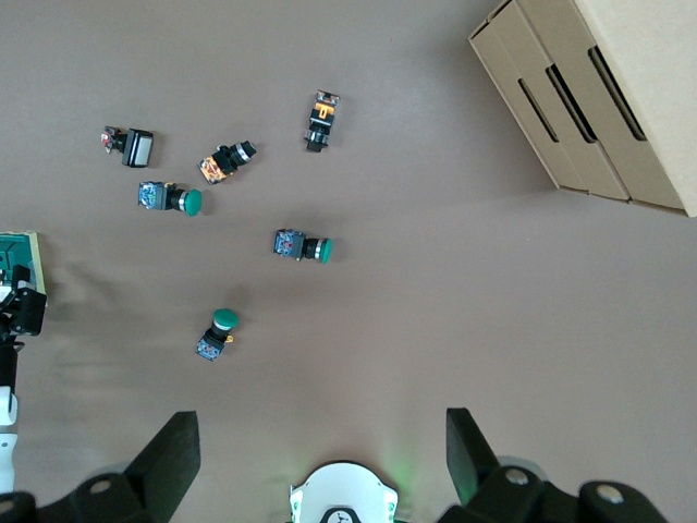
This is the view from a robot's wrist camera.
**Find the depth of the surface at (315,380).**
The camera sees the surface at (315,380) at a depth of 27.1 inches.

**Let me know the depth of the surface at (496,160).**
From the lens, the surface at (496,160) is about 23.1 inches away.

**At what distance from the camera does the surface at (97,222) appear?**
From the lens, the surface at (97,222) is about 24.5 inches away.

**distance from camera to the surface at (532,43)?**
Measured from the camera, the surface at (532,43) is 16.0 inches away.

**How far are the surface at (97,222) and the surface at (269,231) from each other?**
The straight-line distance between the surface at (97,222) and the surface at (269,231) is 10.2 inches.

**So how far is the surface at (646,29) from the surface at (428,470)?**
The actual distance between the surface at (646,29) and the surface at (428,470) is close to 27.0 inches.

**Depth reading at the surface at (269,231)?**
Measured from the camera, the surface at (269,231) is 24.5 inches away.

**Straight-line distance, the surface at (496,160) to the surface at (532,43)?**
The vector from the surface at (496,160) to the surface at (532,43) has a length of 7.7 inches.

